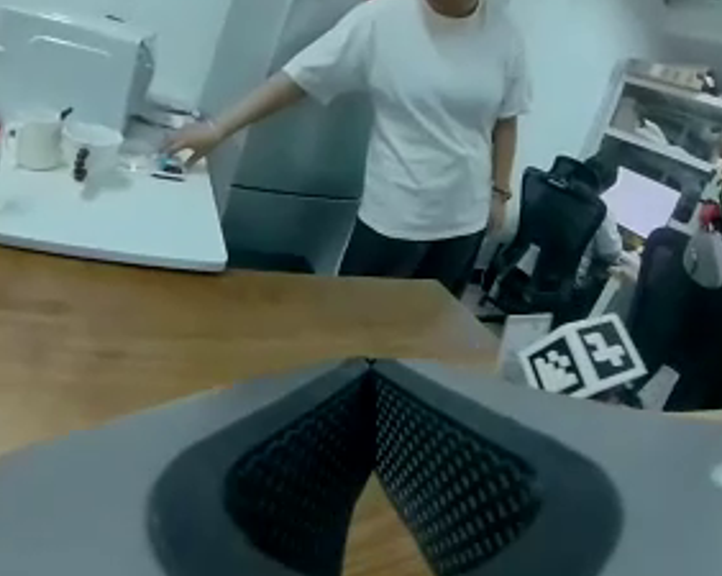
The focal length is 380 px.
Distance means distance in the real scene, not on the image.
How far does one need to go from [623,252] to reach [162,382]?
227.7 cm

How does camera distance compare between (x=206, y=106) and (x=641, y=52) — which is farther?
(x=641, y=52)

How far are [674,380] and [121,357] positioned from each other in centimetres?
133.2

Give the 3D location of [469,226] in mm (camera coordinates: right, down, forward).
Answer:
(311, -167, 1071)

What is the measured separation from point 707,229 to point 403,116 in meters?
0.845

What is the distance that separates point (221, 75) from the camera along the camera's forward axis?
1.153 m

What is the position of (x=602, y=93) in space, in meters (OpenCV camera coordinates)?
(1.840, -1.355, 2.348)

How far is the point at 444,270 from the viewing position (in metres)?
1.143

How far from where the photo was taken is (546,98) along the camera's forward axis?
2.126 meters

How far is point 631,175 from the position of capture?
2055mm

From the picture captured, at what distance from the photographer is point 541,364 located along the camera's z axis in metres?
0.358

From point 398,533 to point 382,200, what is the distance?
82.3 centimetres

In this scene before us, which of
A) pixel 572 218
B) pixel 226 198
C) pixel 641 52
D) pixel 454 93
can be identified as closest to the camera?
pixel 454 93

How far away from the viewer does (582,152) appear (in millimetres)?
2577

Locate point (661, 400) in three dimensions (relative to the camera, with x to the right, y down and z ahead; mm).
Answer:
(878, 383, 1015)

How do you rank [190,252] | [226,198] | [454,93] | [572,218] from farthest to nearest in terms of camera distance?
[572,218]
[226,198]
[454,93]
[190,252]

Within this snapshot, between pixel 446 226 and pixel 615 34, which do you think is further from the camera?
pixel 615 34

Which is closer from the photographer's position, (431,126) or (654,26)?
(431,126)

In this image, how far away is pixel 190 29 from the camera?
3.842 feet

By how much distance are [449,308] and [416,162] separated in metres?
0.402

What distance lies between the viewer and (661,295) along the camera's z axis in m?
1.031

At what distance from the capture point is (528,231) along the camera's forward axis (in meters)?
1.943

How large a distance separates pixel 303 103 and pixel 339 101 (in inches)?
4.76
